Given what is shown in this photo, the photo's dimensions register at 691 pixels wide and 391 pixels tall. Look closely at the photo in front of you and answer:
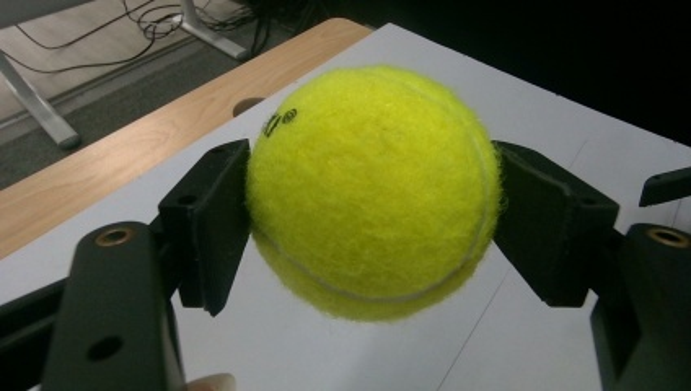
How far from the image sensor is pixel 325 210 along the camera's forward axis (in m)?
0.084

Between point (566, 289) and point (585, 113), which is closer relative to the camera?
point (566, 289)

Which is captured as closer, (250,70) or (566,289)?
(566,289)

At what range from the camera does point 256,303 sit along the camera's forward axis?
250mm

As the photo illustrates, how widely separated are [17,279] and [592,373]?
40.5 cm

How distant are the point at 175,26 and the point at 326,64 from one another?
174.8 cm

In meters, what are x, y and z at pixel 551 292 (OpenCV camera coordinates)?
(0.049, 0.023, 0.083)

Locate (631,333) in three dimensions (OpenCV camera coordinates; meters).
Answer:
(0.055, 0.026, 0.066)

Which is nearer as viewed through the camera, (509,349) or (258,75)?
(509,349)

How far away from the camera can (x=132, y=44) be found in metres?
1.708

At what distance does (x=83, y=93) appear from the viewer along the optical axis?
4.773ft

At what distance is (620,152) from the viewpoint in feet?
1.191

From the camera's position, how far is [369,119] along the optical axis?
83mm

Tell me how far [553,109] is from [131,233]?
1.478ft

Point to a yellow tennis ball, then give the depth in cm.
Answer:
(374, 189), 8.1 cm

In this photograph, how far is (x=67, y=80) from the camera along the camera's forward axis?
1503mm

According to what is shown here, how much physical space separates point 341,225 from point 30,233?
35.0cm

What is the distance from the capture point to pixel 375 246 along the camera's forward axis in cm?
8.3
